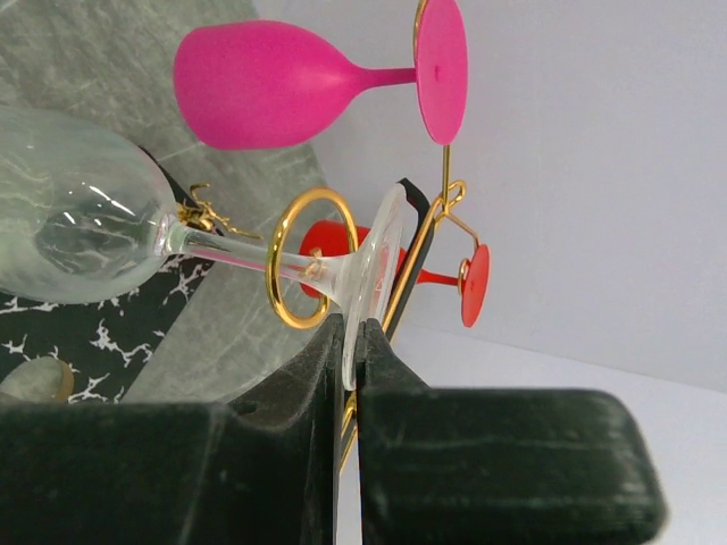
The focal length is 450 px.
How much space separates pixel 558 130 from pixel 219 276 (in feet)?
1.267

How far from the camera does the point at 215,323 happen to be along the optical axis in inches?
19.66

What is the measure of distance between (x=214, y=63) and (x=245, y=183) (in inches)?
9.36

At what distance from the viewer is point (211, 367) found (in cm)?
50.5

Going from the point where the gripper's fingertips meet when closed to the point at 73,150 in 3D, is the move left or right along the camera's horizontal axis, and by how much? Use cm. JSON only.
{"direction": "left", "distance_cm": 9.9}

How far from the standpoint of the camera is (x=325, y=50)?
27.6cm

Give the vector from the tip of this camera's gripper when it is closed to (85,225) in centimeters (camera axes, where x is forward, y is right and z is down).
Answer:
(-0.2, -9.2, -3.1)

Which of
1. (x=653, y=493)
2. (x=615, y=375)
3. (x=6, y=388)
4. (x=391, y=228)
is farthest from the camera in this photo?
(x=615, y=375)

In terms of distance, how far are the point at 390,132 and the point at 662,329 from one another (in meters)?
0.403

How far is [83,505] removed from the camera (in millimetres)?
29

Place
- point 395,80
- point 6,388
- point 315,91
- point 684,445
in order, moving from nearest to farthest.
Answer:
point 395,80
point 315,91
point 6,388
point 684,445

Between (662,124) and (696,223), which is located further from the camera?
(696,223)

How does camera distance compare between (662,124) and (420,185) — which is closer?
(662,124)

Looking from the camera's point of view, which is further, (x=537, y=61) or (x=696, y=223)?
(x=696, y=223)

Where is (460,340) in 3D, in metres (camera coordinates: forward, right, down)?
(0.702, 0.139, 0.111)

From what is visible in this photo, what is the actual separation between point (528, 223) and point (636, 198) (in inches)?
4.57

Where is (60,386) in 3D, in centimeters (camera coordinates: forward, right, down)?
(35.2, -24.8, 9.4)

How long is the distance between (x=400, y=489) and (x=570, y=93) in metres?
0.454

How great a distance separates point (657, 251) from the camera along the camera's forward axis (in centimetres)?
47.1

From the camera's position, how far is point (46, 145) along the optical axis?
0.487 feet

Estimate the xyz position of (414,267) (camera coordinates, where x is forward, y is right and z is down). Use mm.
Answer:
(282, 26, -1)

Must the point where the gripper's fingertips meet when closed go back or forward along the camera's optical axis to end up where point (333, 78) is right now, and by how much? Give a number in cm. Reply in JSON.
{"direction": "forward", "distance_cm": 12.2}

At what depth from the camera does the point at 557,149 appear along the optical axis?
0.450 metres

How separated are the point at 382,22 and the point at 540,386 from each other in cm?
49.3

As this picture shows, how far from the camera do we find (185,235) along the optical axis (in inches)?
6.40

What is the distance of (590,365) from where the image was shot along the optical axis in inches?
24.16

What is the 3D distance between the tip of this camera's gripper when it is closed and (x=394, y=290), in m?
0.120
